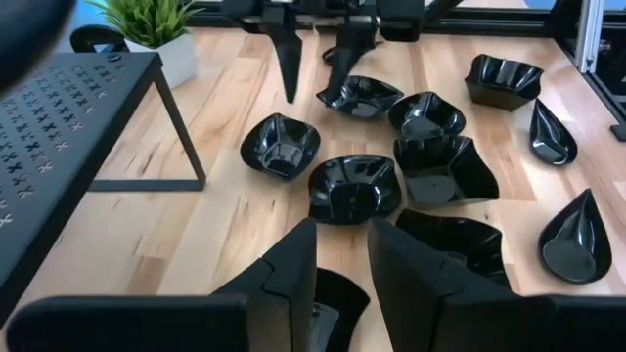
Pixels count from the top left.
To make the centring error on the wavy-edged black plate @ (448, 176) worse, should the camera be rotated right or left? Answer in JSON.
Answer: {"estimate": "left"}
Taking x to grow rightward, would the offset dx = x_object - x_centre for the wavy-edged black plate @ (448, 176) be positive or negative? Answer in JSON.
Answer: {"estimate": "positive"}
